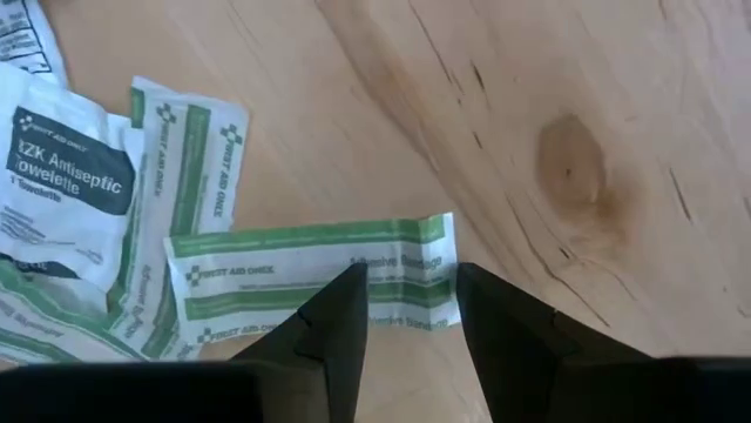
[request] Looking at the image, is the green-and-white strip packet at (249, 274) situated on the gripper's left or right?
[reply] left
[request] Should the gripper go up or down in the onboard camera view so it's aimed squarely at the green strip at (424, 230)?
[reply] up
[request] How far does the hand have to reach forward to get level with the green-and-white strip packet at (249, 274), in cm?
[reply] 0.5 cm
